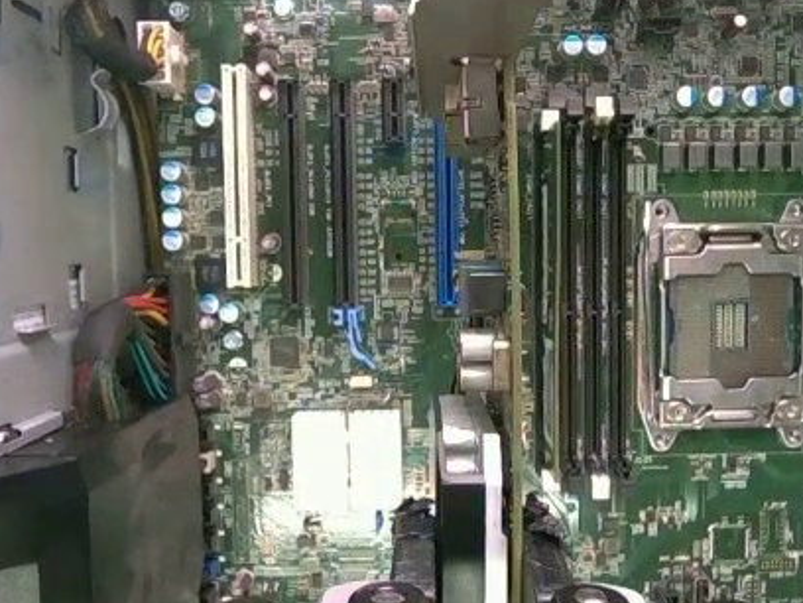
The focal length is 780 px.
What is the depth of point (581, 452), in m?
0.317
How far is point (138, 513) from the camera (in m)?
0.237
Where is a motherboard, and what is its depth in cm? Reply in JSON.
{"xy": [717, 103], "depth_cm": 30.7}
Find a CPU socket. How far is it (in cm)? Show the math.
Position in the image: (729, 290)
Edge pixels: (727, 224), (730, 429)
Span in the image = sqrt((730 - 727)^2 + (429 - 224)^2) = 205 px
Real span ≈ 8.4 cm
Distance from the camera = focal length * real span / span in the image = 780 * 8.4 / 205 = 32.0 cm
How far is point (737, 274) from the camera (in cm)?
31.5
